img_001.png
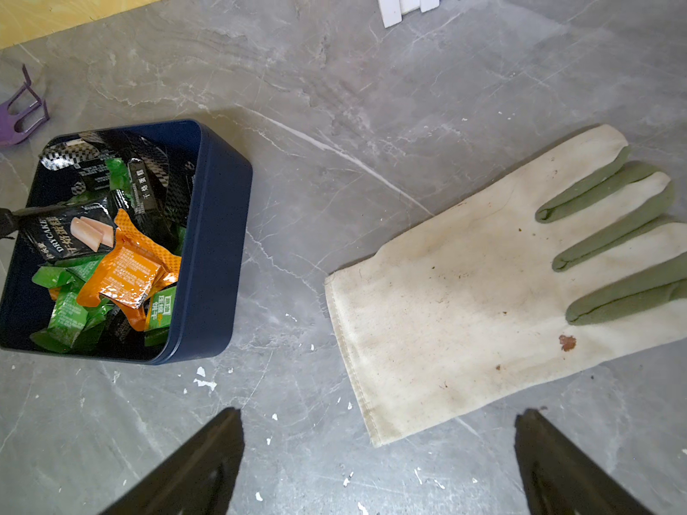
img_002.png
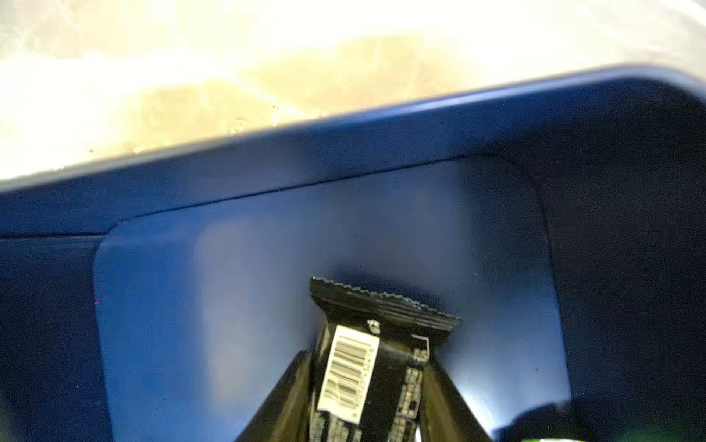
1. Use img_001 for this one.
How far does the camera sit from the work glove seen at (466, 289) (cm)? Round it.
Approx. 21 cm.
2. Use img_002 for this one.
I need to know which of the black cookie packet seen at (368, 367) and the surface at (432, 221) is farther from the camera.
The surface at (432, 221).
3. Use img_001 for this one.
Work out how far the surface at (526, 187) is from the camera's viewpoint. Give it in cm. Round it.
Approx. 21 cm.
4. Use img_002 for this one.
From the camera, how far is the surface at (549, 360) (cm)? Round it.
Approx. 10 cm.
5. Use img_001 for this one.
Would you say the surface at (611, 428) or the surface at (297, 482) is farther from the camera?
The surface at (297, 482).
